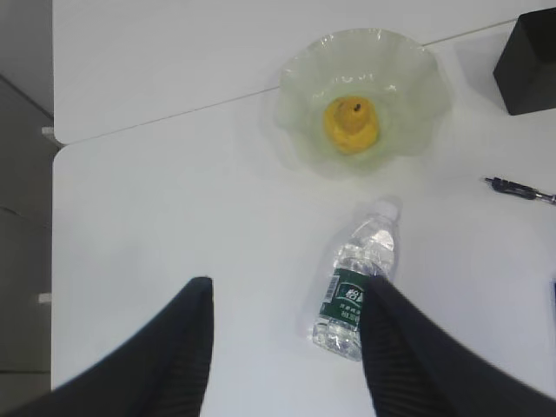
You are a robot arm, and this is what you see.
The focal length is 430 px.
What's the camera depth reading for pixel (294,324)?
505 mm
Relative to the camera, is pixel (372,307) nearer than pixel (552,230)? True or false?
True
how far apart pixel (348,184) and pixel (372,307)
464 mm
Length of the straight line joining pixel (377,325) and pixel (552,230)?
492 mm
